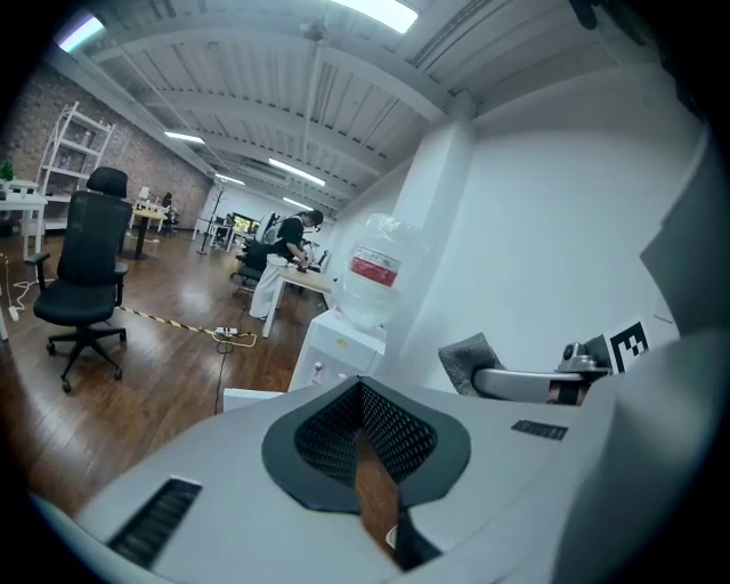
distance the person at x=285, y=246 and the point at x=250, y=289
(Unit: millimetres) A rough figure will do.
1315
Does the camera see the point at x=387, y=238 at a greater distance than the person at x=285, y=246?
no
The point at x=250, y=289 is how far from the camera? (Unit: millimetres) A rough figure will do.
2530
